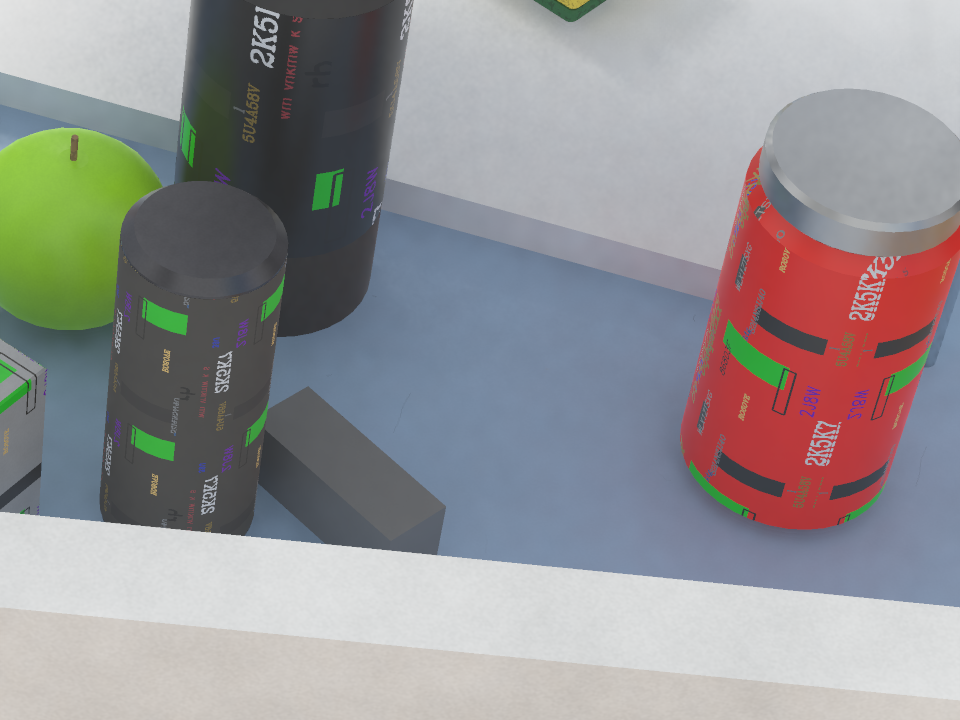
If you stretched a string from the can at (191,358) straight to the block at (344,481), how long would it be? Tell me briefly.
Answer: Roughly 96 mm in a straight line.
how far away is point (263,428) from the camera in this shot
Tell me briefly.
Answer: The depth is 1082 mm.
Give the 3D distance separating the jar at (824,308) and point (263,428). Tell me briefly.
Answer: Approximately 190 mm.
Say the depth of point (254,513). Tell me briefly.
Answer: Its depth is about 1125 mm.
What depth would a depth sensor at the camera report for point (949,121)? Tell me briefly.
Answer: 1301 mm.
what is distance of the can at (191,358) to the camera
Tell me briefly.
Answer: 1030 mm.
